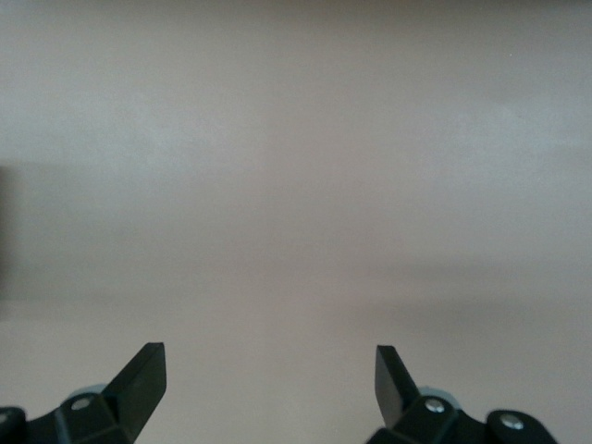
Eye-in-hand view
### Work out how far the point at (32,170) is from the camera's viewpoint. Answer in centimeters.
55.2 centimetres

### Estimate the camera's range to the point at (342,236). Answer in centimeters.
56.0 centimetres

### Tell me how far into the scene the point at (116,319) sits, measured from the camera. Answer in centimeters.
57.2 centimetres

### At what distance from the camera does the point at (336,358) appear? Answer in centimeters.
57.8 centimetres

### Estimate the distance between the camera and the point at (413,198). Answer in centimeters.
55.4 centimetres

